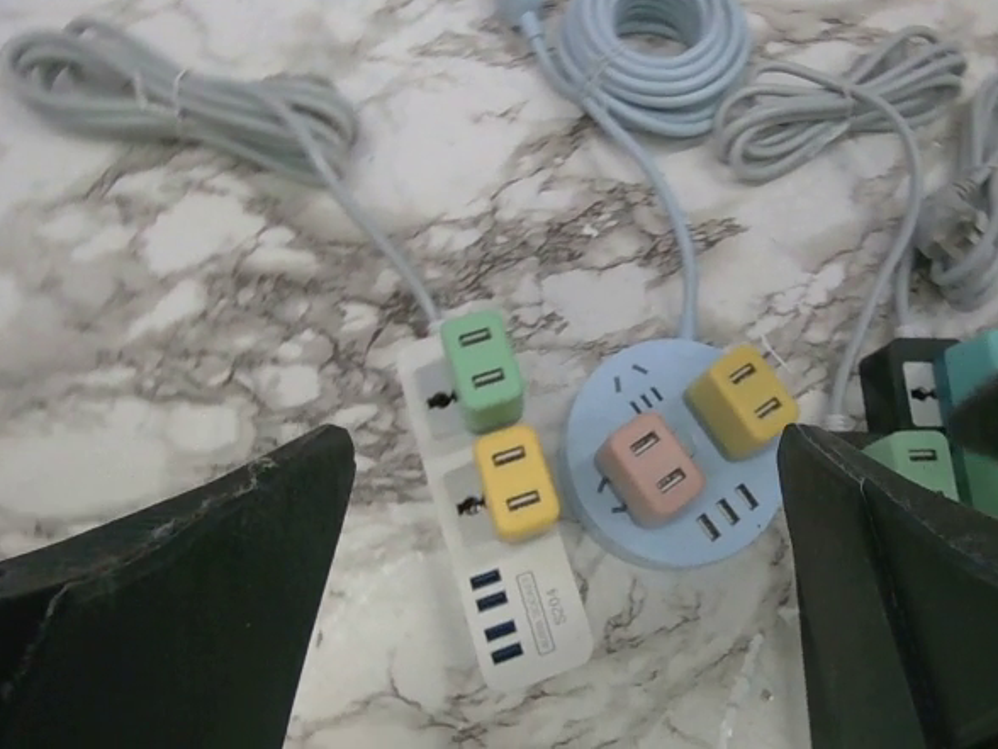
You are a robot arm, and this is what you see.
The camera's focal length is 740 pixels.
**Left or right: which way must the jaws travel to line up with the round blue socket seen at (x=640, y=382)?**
Right.

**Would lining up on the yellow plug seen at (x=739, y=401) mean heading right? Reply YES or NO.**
YES.

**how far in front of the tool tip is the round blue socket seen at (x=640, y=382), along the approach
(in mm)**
Roughly 133 mm.

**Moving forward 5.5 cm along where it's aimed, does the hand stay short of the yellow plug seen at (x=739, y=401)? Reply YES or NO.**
YES.

